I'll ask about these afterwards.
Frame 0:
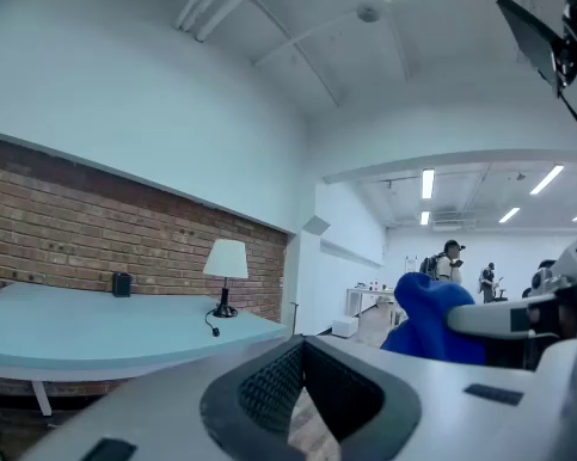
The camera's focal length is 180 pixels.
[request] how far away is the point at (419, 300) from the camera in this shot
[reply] It's roughly 0.14 metres from the lens.
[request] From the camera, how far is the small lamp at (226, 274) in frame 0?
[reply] Maybe 0.77 metres.
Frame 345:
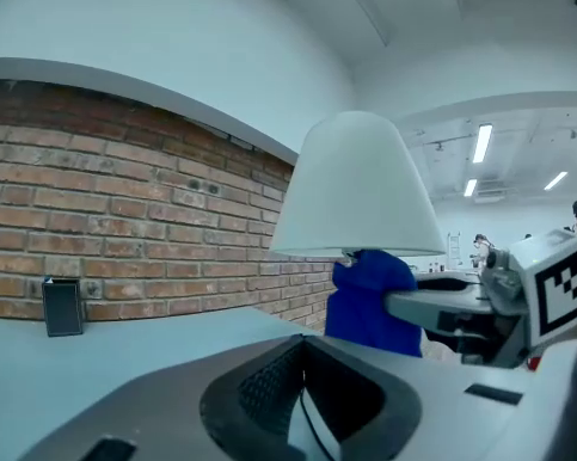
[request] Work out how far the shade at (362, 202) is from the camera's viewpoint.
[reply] Looks like 0.15 metres.
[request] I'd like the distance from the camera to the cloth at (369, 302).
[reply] Approximately 0.16 metres.
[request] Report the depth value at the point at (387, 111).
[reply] The camera is 1.33 metres from the point at (387, 111).
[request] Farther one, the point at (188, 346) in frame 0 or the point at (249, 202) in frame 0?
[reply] The point at (249, 202) in frame 0 is the more distant one.
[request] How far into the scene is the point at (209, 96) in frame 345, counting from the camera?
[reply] Estimated at 0.52 metres.
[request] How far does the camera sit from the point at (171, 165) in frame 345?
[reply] 0.55 metres or so.
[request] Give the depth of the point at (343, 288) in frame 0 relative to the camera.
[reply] About 3.23 metres from the camera.
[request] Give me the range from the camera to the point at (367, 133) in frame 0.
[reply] It's about 1.85 metres away.
